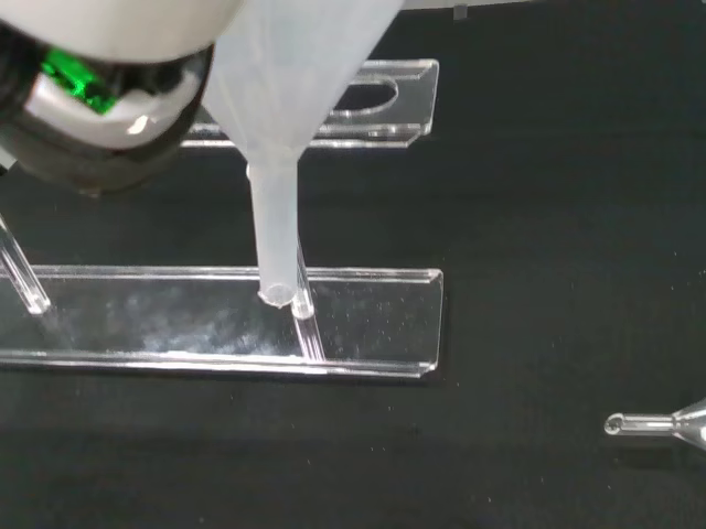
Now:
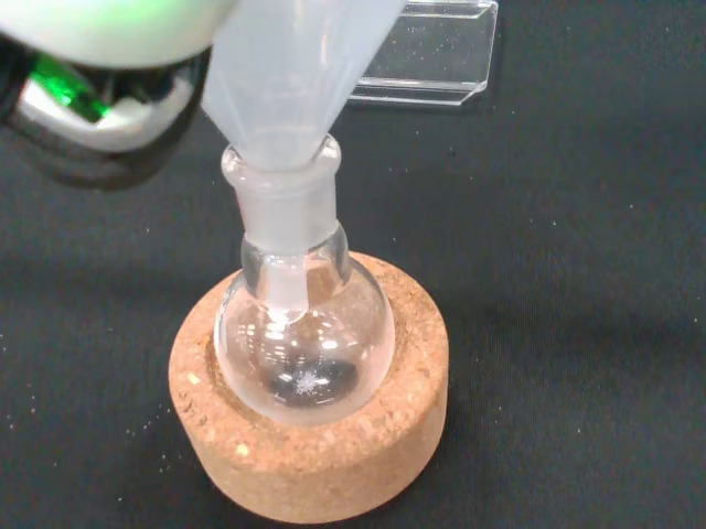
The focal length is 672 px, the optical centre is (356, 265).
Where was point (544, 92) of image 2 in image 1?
[480, 362]
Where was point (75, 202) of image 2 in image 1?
[143, 497]
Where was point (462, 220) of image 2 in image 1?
[425, 501]
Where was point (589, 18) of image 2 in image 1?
[513, 278]
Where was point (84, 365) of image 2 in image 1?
out of view
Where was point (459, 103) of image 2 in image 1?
[418, 376]
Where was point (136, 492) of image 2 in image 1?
out of view
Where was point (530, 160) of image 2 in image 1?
[471, 436]
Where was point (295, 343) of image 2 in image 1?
out of view
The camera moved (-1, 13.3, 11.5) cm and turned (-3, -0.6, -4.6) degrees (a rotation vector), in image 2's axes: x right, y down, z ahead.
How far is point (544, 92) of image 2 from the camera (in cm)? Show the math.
Same point in image 1: (480, 362)
Lens distortion: small
Without the rotation = (480, 362) rotated by (3, 0.6, 4.6) degrees = (480, 336)
Shift in y = 336 - 92 = 244 px
Pixels from centre = 336 - 265 = 71 px
Depth = (focal length × move down - pixels from centre × move ahead) / shift = (672 × 13.3 - 71 × 11.5) / 244 = (8937.6 - 816.5) / 244 = 8121.1 / 244 = 33.3 cm
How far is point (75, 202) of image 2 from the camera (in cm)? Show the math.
Same point in image 1: (143, 497)
Lens distortion: small
Without the rotation = (143, 497) rotated by (3, 0.6, 4.6) degrees = (138, 441)
Shift in y = 441 - 202 = 239 px
Pixels from centre = 441 - 265 = 176 px
Depth = (focal length × move down - pixels from centre × move ahead) / shift = (672 × 13.3 - 176 × 11.5) / 239 = (8937.6 - 2024) / 239 = 6913.6 / 239 = 28.9 cm
